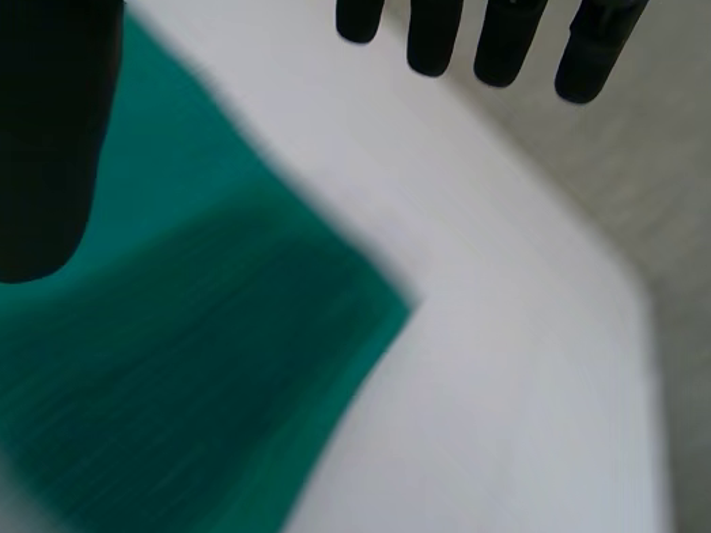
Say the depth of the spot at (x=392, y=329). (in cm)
That's 28.2 cm.
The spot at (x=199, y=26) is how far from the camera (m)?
The depth is 0.332 m.
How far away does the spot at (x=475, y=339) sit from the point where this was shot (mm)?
The depth is 325 mm.
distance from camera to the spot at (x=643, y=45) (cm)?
About 51.8 cm from the camera.
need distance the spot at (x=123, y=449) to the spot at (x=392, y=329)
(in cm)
Around 14.8 cm.
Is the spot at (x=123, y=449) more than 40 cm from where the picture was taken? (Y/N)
N
